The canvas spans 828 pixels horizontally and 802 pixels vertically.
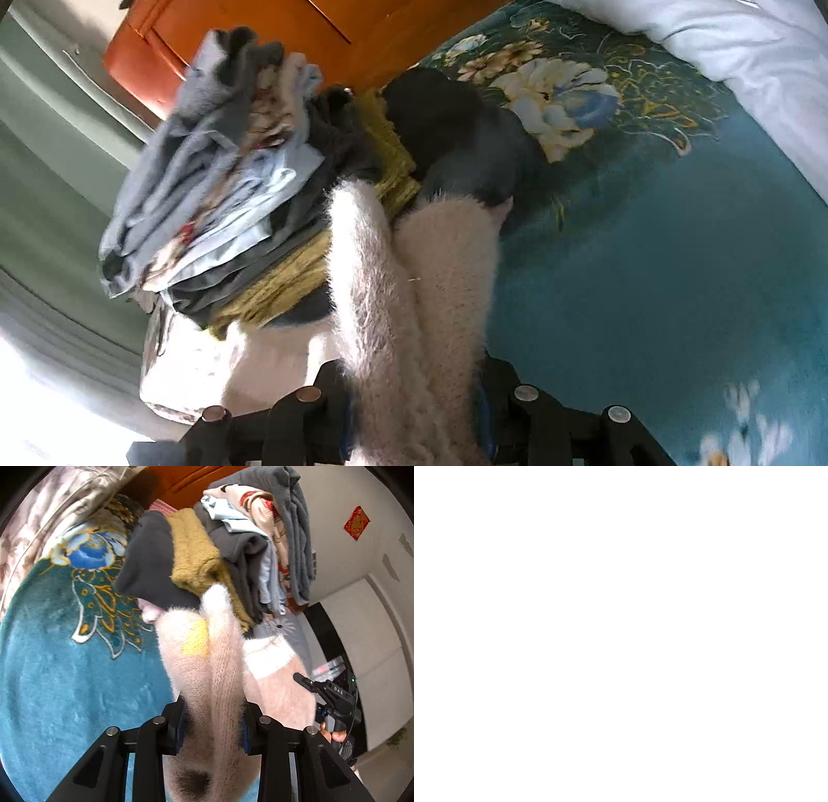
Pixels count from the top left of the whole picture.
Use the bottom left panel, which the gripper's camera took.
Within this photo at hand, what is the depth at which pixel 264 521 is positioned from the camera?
0.389 ft

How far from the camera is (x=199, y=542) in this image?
0.462 ft

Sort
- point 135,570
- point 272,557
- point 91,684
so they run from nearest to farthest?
point 91,684 → point 135,570 → point 272,557

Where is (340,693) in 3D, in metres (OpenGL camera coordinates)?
(0.222, -0.077, -0.193)

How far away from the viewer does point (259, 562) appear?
0.542 feet

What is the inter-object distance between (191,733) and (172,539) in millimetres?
215

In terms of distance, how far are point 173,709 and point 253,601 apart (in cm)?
21.0

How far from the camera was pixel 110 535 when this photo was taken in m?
0.181

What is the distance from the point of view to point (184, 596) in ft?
0.600

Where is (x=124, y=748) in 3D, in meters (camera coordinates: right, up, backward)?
(-0.043, -0.051, -0.060)

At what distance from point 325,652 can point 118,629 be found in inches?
76.43

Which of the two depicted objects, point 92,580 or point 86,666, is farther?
point 92,580

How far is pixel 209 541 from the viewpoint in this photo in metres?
0.140

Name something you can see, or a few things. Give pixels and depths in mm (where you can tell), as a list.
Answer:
- fuzzy pink sweater (207, 663): 101 mm
- teal floral blanket (65, 672)
- white band (267, 657)

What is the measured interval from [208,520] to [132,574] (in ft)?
0.376

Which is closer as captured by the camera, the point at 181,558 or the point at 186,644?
the point at 186,644

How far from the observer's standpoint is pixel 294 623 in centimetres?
106.8

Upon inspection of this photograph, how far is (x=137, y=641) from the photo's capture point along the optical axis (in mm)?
180
